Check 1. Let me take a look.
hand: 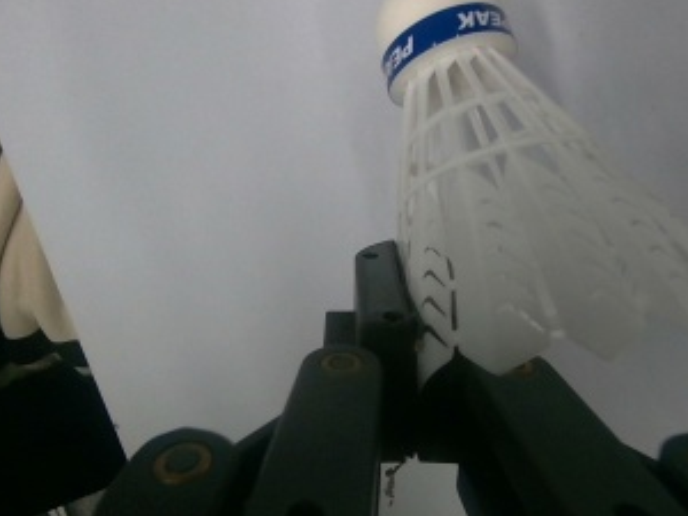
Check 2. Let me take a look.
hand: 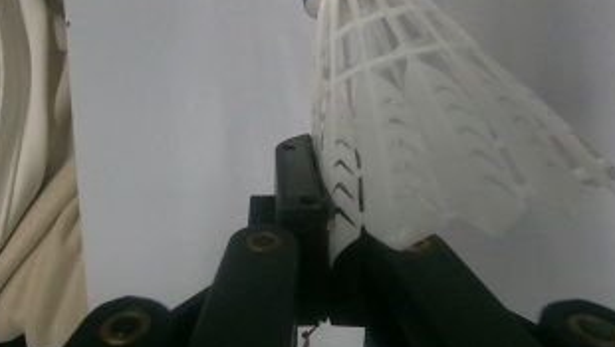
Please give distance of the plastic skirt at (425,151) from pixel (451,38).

2.0 centimetres

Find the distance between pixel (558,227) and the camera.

18.2 centimetres

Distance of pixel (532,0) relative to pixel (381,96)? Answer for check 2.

14.9 centimetres

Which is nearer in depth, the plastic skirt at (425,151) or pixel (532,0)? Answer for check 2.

the plastic skirt at (425,151)

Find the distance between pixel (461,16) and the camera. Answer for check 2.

18.1 centimetres

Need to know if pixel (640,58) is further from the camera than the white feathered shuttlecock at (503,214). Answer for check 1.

yep

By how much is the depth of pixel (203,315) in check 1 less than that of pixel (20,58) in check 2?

5.1 centimetres

